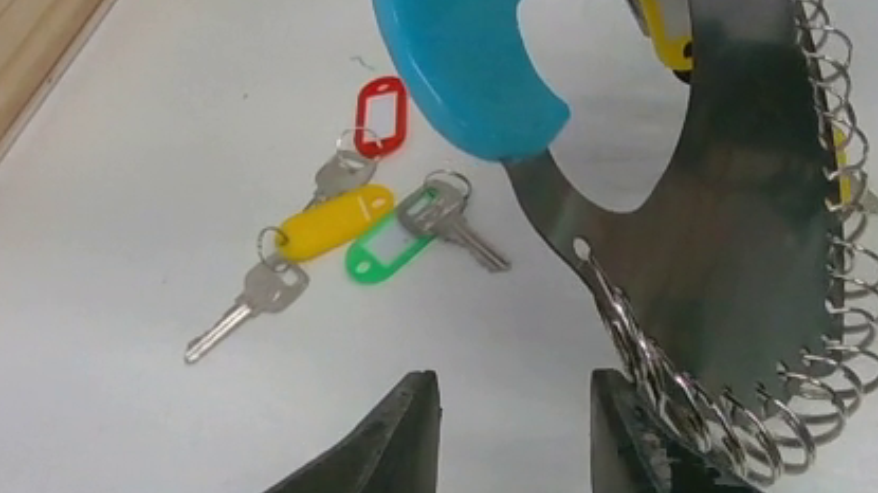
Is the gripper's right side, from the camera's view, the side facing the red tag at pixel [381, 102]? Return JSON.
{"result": "no"}
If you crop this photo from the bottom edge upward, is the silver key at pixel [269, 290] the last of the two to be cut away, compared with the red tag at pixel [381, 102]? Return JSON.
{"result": "no"}
